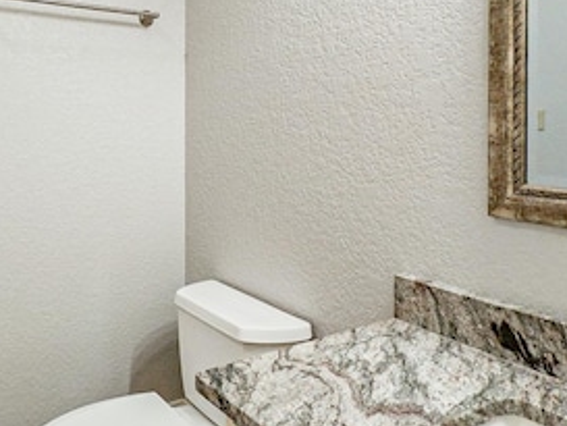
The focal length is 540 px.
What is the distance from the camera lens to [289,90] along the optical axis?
1.47 meters

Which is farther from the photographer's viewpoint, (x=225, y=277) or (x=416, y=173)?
(x=225, y=277)

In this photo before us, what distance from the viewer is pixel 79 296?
1.67 meters

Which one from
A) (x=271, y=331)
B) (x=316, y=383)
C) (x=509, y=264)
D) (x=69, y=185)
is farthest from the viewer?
(x=69, y=185)

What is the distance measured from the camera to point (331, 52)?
4.45 ft

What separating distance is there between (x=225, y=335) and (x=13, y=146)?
830 millimetres

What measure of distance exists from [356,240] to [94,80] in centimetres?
95

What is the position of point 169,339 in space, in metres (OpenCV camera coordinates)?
(-0.42, 0.45, 1.91)

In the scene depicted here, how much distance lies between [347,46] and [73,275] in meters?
1.06

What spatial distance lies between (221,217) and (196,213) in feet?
0.48

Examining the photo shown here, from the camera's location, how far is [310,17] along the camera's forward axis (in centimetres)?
140

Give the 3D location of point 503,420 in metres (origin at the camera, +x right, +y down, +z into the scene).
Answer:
(0.31, 0.31, 0.91)

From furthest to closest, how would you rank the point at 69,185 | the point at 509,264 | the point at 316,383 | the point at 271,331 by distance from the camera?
the point at 69,185 > the point at 271,331 > the point at 509,264 > the point at 316,383

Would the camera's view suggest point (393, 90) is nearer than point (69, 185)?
Yes

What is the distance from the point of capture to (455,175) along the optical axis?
3.77ft

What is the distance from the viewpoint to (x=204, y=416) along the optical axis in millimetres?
1502

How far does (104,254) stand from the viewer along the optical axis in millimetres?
1715

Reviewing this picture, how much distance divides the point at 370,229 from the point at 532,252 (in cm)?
34

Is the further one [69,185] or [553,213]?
[69,185]

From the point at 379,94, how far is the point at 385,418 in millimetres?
707

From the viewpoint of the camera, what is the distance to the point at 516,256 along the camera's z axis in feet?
3.53

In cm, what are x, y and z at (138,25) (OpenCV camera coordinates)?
(-49, -62, 172)

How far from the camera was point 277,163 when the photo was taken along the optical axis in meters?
1.52
